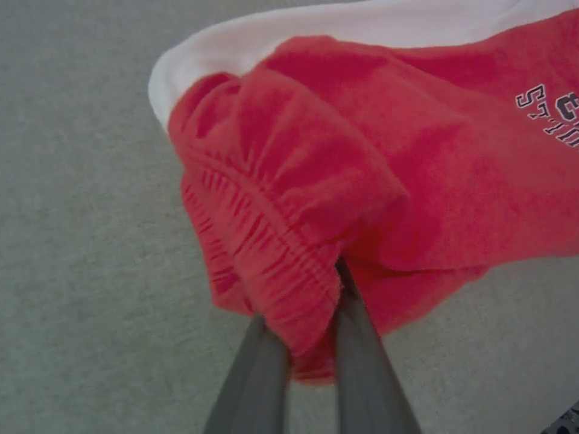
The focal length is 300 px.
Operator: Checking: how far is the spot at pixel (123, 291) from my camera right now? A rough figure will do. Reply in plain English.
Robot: The distance from the camera to the spot at pixel (123, 291) is 5 in.
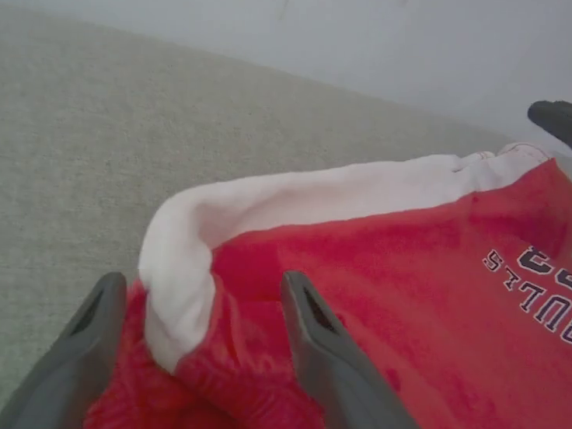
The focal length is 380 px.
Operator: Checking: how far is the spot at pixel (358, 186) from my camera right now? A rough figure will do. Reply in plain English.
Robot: The distance from the camera to the spot at pixel (358, 186) is 7 in.
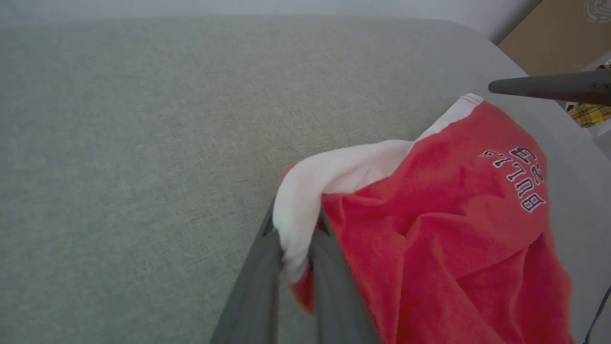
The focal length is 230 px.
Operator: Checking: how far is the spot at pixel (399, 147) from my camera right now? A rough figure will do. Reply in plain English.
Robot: The distance from the camera to the spot at pixel (399, 147) is 7 in.
